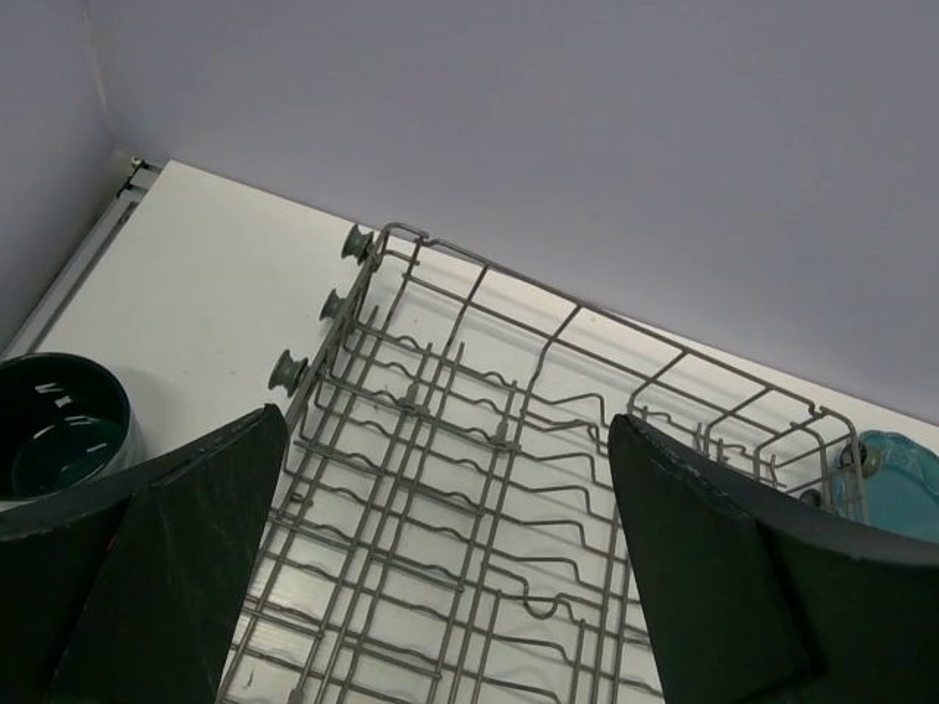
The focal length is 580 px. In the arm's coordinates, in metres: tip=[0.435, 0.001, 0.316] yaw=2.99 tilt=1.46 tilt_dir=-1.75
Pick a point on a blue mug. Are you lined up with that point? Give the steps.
Blue mug: at (59, 426)
Where the gripper would land if lowered straight down: (325, 606)
Gap right in the picture: about -0.194 m
Gap up in the picture: about 0.098 m
Picture right, in the arm's axes = (cos(yaw), sin(yaw)) = (cos(2.99), sin(2.99)) = (-0.989, 0.151)
Picture up, in the arm's axes = (-sin(yaw), cos(yaw)) = (-0.151, -0.989)
Move = gap right * picture right + gap up * picture up = -0.194 * (-0.989, 0.151) + 0.098 * (-0.151, -0.989) = (0.177, -0.126) m
Target = tip + move = (0.435, 0.001) + (0.177, -0.126) = (0.612, -0.125) m
Length of the move = sqrt(0.177^2 + (-0.126)^2) = 0.217 m
Lined up (within 0.02 m)? 0.217 >= 0.02, so no
